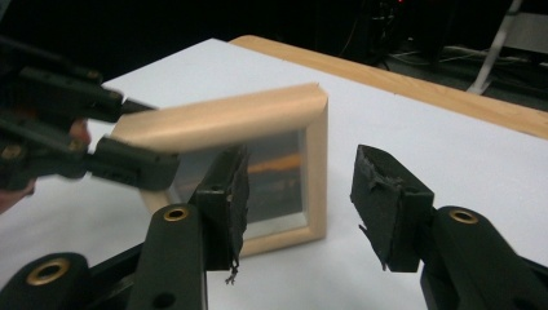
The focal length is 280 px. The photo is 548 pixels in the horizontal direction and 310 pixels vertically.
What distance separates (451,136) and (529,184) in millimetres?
82

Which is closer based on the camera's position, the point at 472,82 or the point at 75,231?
the point at 75,231

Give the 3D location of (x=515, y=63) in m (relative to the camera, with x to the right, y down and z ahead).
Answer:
(1.445, -0.544, 1.669)

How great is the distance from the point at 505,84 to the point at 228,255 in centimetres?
199.8

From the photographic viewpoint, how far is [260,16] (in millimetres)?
1459

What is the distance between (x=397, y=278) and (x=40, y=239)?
301 mm

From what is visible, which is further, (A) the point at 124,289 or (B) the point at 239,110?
(B) the point at 239,110

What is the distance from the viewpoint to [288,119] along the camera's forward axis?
0.154 meters

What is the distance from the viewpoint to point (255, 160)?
178 mm

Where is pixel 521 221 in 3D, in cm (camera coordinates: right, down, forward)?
(20.3, 5.5, 22.9)

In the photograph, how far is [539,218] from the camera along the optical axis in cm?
22.9

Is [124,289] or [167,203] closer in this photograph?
[124,289]

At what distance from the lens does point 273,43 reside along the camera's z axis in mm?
605

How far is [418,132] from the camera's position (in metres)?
0.321

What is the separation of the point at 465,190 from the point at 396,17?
1804 millimetres

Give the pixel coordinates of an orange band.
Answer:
(274, 165)

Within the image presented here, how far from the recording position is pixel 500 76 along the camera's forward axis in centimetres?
159.6

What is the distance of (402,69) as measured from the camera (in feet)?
5.708
